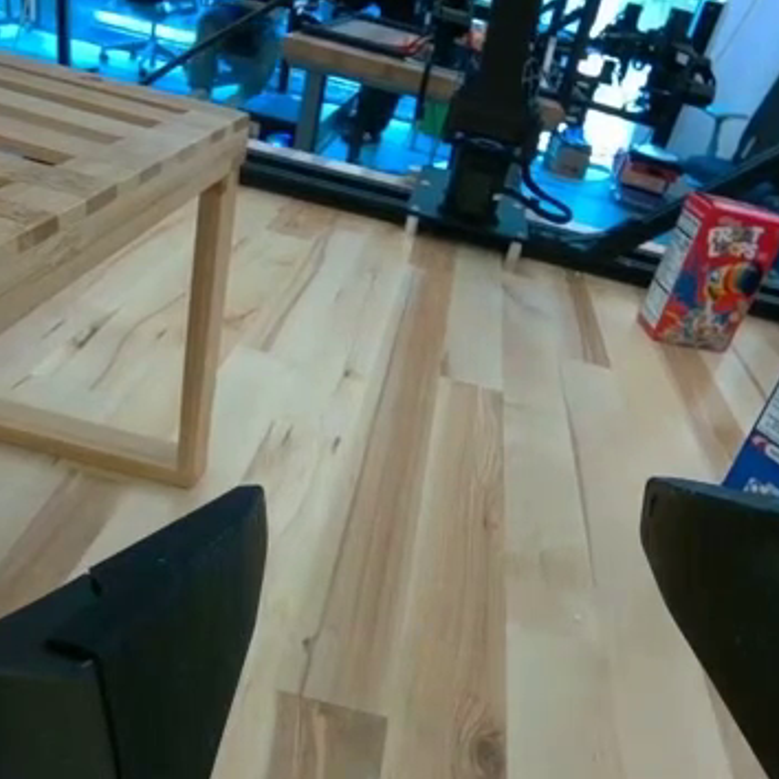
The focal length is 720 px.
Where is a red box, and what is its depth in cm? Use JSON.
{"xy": [711, 269], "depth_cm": 60.9}
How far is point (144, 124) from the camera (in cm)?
22.5
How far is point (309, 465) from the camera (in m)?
0.377
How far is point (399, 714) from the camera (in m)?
0.262
